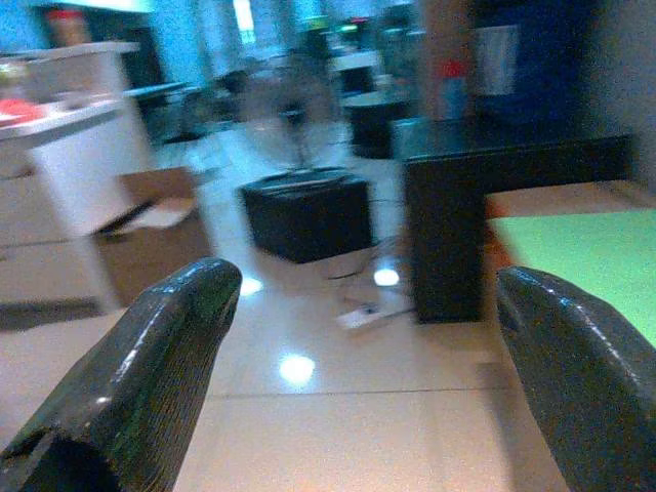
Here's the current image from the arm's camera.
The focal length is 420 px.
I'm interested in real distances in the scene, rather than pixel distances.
(1) Straight-line distance, the spot at pixel (555, 421) to the spot at pixel (173, 322)? No need to be exact.
Solution: approx. 71 millimetres
(2) Work out how far the spot at pixel (555, 421) is from the camera's viewpoint. No need to be exact.
Solution: approx. 77 millimetres
(3) what is distance between the spot at pixel (521, 250) and the spot at pixel (541, 399)
No need to be exact.
Solution: approx. 554 millimetres
(4) What distance separates the spot at pixel (173, 322) from the camera? No need to be exact.
Solution: approx. 72 millimetres
(5) Can you tell me whether the spot at pixel (521, 250) or the spot at pixel (587, 148) is closer to the camera?
Solution: the spot at pixel (521, 250)
(6) Please determine how far apart the spot at pixel (151, 361) and the spot at pixel (537, 369) are. No need to be exact.
Solution: approx. 71 millimetres
(7) What's the distance to the spot at pixel (537, 369) from the camera position? No need to be exact.
Solution: approx. 82 millimetres
(8) Quick one: depth of the spot at pixel (541, 399)? No need to be exact.
Solution: approx. 81 millimetres
